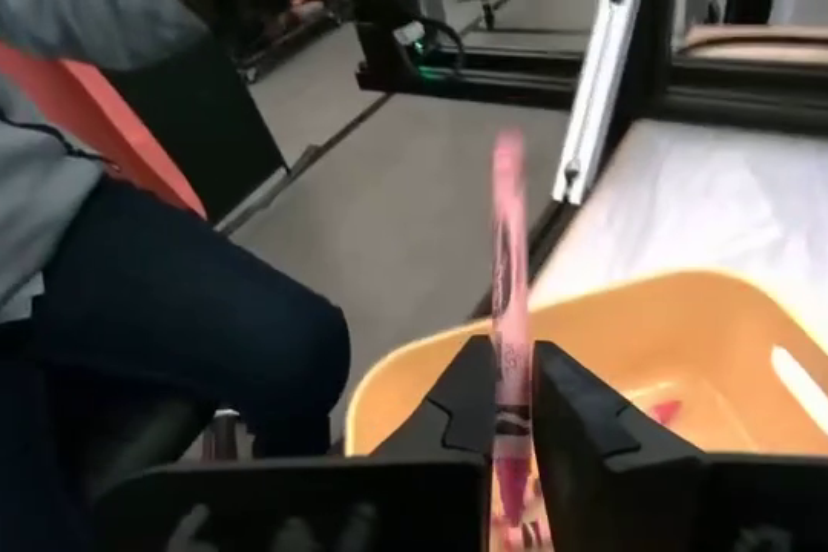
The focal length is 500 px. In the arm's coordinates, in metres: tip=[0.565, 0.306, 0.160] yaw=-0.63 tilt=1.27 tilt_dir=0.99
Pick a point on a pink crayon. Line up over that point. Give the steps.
Pink crayon: at (506, 276)
Going straight down, the gripper lands at: (513, 362)
Gap right in the picture ≈ 0.001 m
Gap up in the picture ≈ 0.011 m
Picture right, in the arm's axes = (cos(yaw), sin(yaw)) = (cos(-0.63), sin(-0.63)) = (0.808, -0.589)
Picture up, in the arm's axes = (-sin(yaw), cos(yaw)) = (0.589, 0.808)
Move = gap right × picture right + gap up × picture up = 0.001 × (0.808, -0.589) + 0.011 × (0.589, 0.808) = (0.007, 0.008) m
New position = tip + move = (0.565, 0.306) + (0.007, 0.008) = (0.572, 0.314) m
Distance to move = √(0.007² + 0.008²) = 0.011 m
Lined up before moving (within 0.02 m)? 0.011 < 0.02, so yes
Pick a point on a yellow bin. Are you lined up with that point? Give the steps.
Yellow bin: at (692, 331)
Going straight down, the gripper lands at: (513, 362)
Gap right in the picture ≈ 0.068 m
Gap up in the picture ≈ 0.066 m
Picture right, in the arm's axes = (cos(yaw), sin(yaw)) = (cos(-0.63), sin(-0.63)) = (0.808, -0.589)
Picture up, in the arm's axes = (-sin(yaw), cos(yaw)) = (0.589, 0.808)
Move = gap right × picture right + gap up × picture up = 0.068 × (0.808, -0.589) + 0.066 × (0.589, 0.808) = (0.094, 0.013) m
New position = tip + move = (0.565, 0.306) + (0.094, 0.013) = (0.659, 0.319) m
Distance to move = √(0.094² + 0.013²) = 0.095 m
Lined up (within 0.02 m)? 0.095 ≥ 0.02, so no
